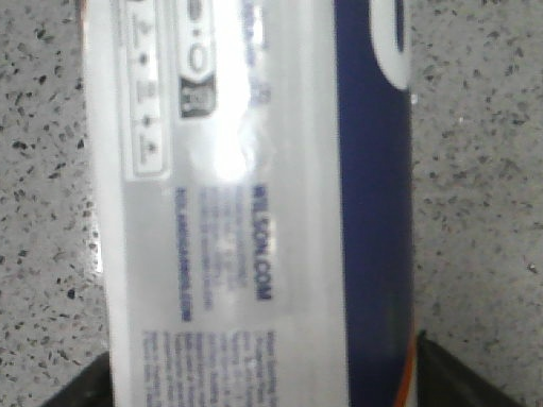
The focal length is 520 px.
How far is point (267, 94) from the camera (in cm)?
7.6
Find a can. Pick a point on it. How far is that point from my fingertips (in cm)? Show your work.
Where the fingertips would meet: at (272, 386), depth ≈ 11.7 cm
Can: at (249, 119), depth ≈ 7.6 cm
Ahead = object depth - fingertip depth = 7.6 - 11.7 = -4.1 cm
Right of the fingertips ≈ -0.4 cm
Down from the fingertips ≈ -5.0 cm
Straight-line distance = sqrt(ahead^2 + right^2 + down^2) = sqrt((-4.1)^2 + (-0.4)^2 + (-5.0)^2) = 6.5 cm
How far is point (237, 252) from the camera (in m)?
0.078
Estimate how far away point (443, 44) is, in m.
0.161
